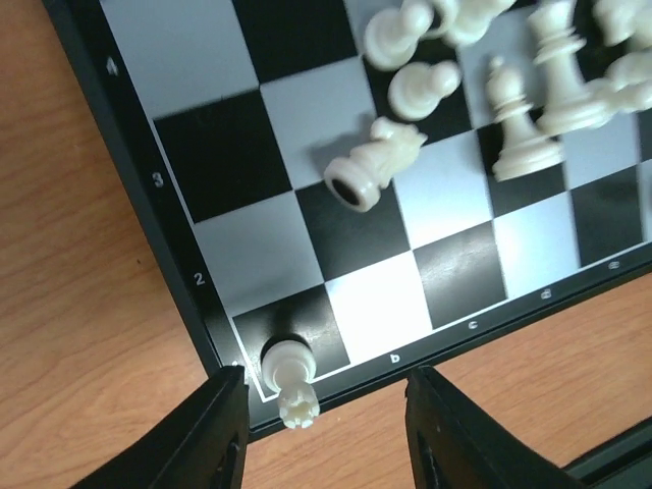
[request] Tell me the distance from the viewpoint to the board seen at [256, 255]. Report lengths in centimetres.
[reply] 12.4
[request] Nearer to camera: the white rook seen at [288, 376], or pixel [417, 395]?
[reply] pixel [417, 395]
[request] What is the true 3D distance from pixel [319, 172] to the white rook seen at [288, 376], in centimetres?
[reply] 6.3
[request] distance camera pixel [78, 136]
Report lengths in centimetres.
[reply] 12.2
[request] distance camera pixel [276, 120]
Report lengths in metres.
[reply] 0.117
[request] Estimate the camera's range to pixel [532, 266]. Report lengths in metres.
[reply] 0.146
